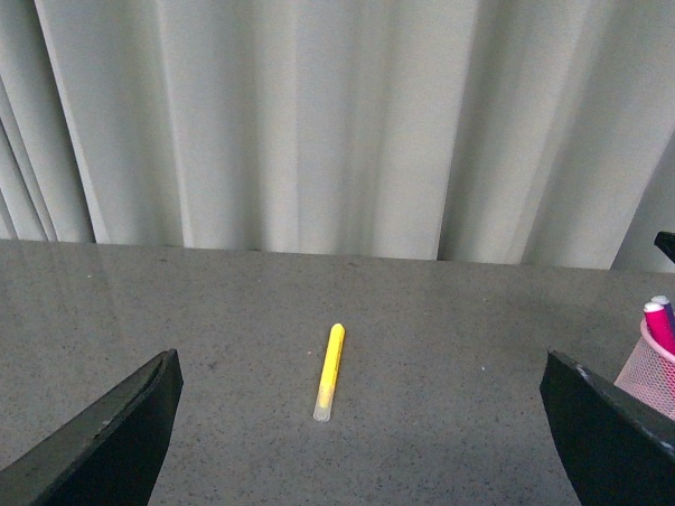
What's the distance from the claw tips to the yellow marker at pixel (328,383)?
It measures 354 mm.
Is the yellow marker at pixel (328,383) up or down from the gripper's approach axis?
Go down.
